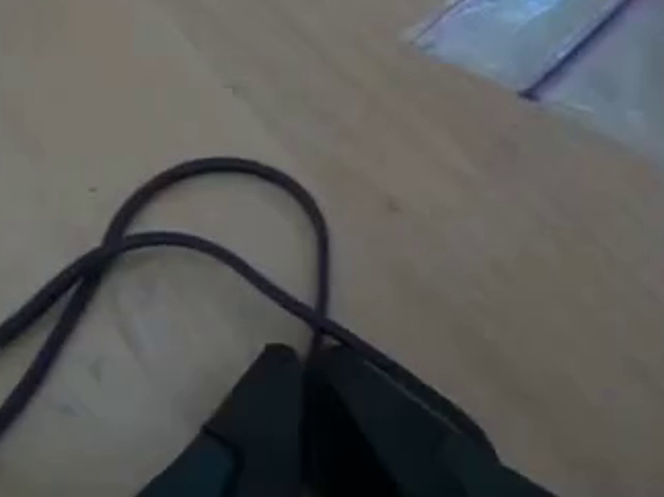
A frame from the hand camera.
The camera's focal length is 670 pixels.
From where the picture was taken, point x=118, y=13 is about 97 mm away.
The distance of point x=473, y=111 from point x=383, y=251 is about 25 mm.
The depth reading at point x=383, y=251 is 96 mm.
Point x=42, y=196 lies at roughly 90 mm from the camera.
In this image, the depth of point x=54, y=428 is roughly 86 mm.
